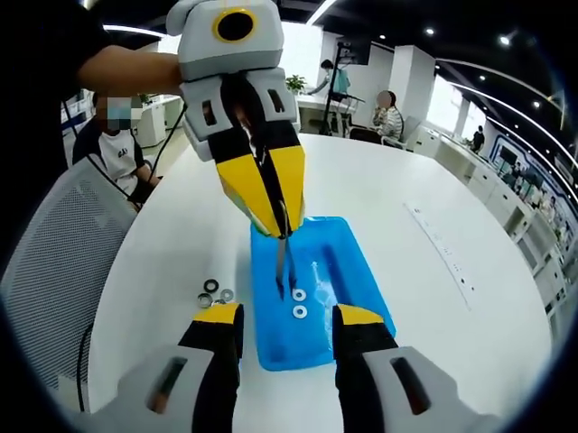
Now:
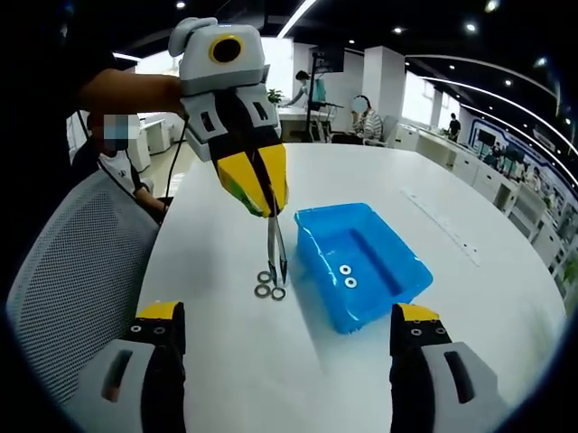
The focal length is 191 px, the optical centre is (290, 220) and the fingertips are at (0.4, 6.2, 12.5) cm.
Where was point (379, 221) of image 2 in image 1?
[354, 244]
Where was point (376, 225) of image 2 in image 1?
[350, 248]
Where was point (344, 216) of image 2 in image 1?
[321, 229]
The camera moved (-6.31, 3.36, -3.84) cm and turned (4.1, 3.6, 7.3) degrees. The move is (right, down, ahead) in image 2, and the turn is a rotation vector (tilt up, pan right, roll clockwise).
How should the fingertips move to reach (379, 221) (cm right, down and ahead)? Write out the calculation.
Same point in image 1: (354, 244)
Lens distortion: too large to triangulate
Depth ~ 25.6 cm
Right of the camera ~ 12.9 cm
Down from the camera ~ 0.2 cm
Offset = (right, down, depth) - fingertips = (12.9, 0.2, 25.6) - (0.4, 6.2, 12.5) = (12.5, -6.0, 13.1) cm
Is that point where the fingertips would close? no
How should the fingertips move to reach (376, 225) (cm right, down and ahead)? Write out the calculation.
Same point in image 1: (350, 248)
Lens distortion: too large to triangulate
Depth ~ 26.3 cm
Right of the camera ~ 12.7 cm
Down from the camera ~ 0.9 cm
Offset = (right, down, depth) - fingertips = (12.7, 0.9, 26.3) - (0.4, 6.2, 12.5) = (12.3, -5.3, 13.8) cm
Is that point where the fingertips would close? no
